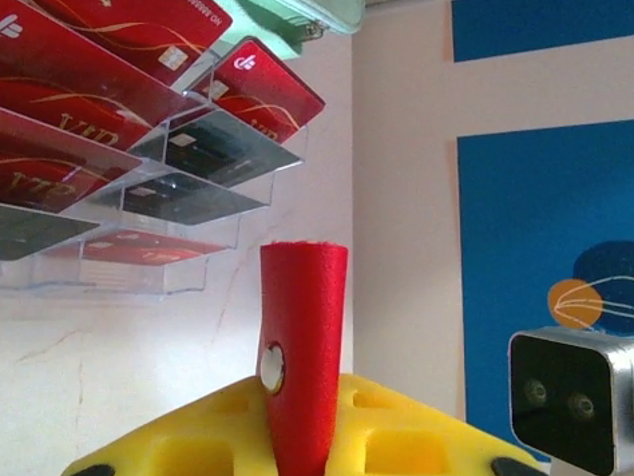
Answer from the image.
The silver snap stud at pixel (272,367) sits seven centimetres from the camera.
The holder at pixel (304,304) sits six centimetres from the camera.
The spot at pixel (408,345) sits seventy-two centimetres from the camera.
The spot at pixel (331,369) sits six centimetres from the camera.
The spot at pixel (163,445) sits seven centimetres from the camera.
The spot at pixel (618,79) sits sixty-seven centimetres from the camera.
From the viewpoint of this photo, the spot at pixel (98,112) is nineteen centimetres away.
